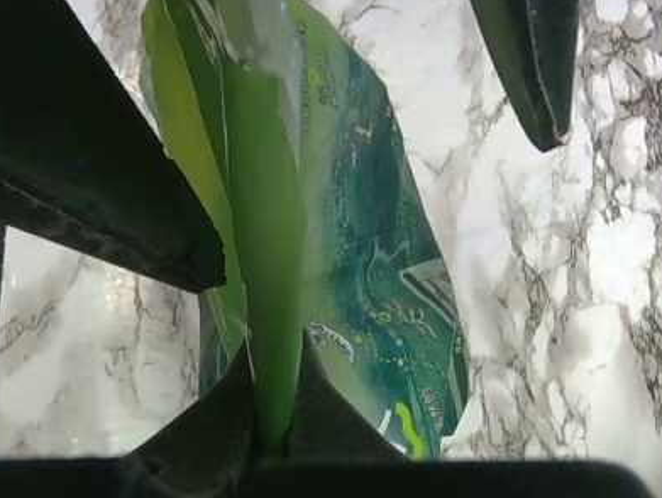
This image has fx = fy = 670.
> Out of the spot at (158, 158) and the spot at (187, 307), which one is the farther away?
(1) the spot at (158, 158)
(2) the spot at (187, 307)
(2) the spot at (187, 307)
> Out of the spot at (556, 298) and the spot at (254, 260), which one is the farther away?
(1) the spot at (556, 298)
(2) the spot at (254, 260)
(1) the spot at (556, 298)
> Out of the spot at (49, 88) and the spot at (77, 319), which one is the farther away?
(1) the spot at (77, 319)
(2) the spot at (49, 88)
(1) the spot at (77, 319)
